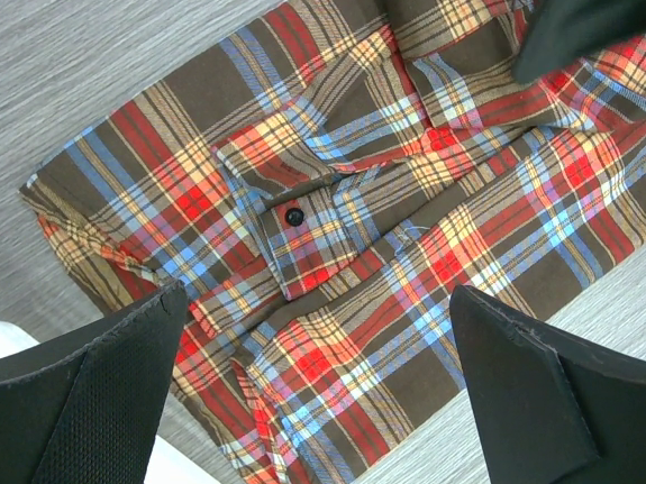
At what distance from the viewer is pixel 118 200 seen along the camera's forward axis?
0.273m

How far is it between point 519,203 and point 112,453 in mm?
288

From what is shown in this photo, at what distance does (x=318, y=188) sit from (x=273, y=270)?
6.2 centimetres

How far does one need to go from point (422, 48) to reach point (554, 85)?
93 mm

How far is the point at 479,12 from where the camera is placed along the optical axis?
261 millimetres

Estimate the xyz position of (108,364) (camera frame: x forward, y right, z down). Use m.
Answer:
(0.097, -0.047, 0.027)

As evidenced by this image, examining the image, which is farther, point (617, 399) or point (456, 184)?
point (456, 184)

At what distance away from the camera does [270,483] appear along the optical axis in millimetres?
304

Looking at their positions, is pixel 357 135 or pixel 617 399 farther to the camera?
pixel 357 135

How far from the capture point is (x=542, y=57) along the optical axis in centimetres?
24.0

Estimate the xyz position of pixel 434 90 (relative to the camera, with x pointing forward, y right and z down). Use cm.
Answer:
(29.6, 7.5, -10.3)

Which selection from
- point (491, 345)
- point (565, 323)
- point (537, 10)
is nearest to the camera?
point (491, 345)

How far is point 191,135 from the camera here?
282 millimetres

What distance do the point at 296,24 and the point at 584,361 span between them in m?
0.268

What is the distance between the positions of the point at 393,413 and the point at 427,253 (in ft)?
0.375

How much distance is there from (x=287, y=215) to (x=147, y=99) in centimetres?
11.2

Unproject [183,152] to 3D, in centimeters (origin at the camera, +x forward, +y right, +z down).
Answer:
(28.3, -8.9, -5.7)

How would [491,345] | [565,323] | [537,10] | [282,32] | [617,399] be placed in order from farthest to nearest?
[565,323]
[282,32]
[537,10]
[491,345]
[617,399]

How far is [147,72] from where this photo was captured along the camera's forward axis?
28.7 cm

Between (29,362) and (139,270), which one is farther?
(139,270)

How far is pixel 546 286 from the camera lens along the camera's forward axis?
31.5 cm

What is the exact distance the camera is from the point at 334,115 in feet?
0.965

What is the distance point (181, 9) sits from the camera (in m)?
0.289
